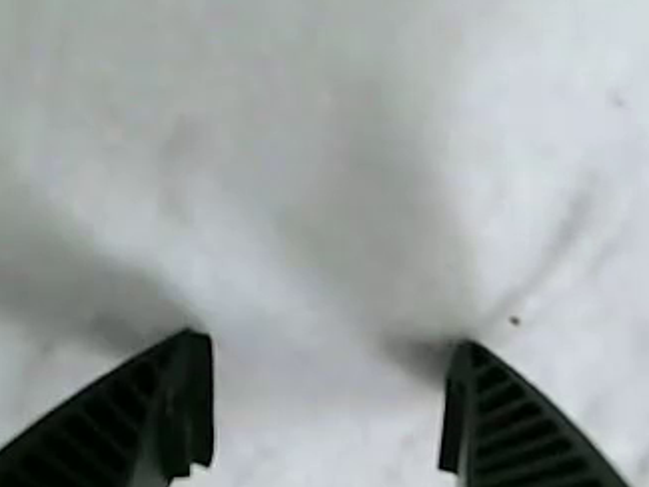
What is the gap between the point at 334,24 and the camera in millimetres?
97

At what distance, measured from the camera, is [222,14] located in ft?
0.31

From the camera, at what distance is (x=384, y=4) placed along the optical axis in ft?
0.32

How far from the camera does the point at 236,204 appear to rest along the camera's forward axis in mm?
110

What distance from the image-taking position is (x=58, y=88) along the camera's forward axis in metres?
0.10

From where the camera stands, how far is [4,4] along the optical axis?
9.3 centimetres

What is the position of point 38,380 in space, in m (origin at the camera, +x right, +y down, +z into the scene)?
(-0.041, 0.019, 0.126)

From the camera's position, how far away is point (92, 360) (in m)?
0.12

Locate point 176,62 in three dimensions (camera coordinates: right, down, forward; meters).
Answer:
(-0.016, -0.020, 0.098)

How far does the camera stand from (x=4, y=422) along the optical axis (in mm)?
130

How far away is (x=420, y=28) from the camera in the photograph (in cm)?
9.9

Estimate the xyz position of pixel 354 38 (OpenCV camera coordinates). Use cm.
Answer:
(0.3, -2.2, 9.8)

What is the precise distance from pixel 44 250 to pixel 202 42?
3.5 centimetres
